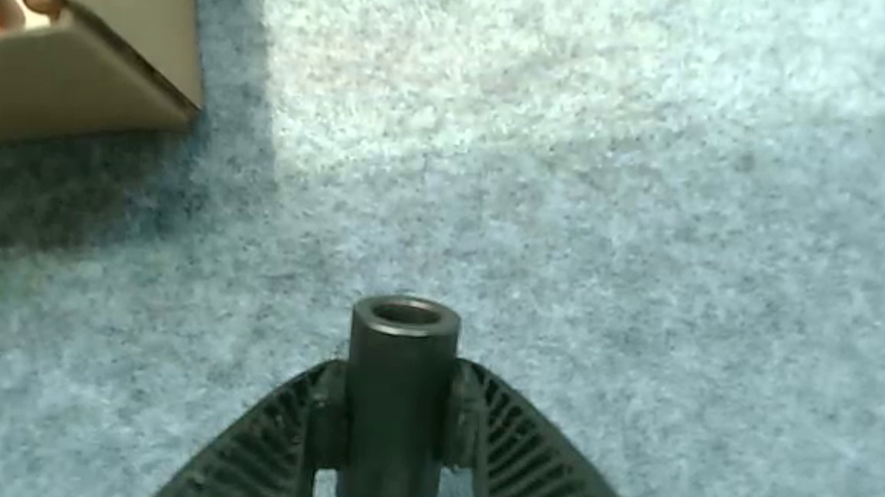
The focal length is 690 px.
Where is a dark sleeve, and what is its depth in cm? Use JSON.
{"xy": [395, 404], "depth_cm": 11.3}
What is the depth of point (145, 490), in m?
0.145
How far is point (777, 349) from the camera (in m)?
0.143
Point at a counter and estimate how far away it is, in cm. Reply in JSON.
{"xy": [615, 113], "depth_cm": 15.1}
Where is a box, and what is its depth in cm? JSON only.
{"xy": [66, 67], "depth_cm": 11.8}
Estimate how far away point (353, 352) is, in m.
0.117
